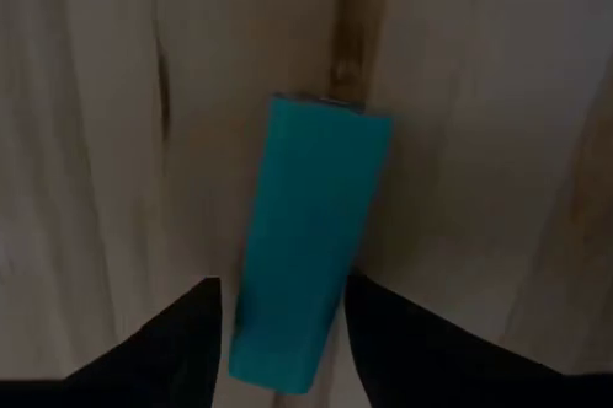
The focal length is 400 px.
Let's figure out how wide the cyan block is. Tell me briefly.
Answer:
2.3 centimeters
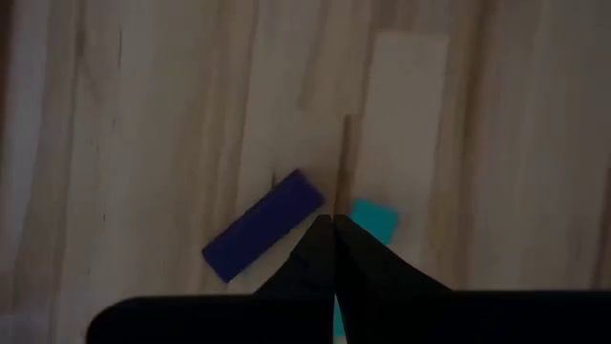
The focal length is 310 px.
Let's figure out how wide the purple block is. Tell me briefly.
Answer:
2.4 centimeters
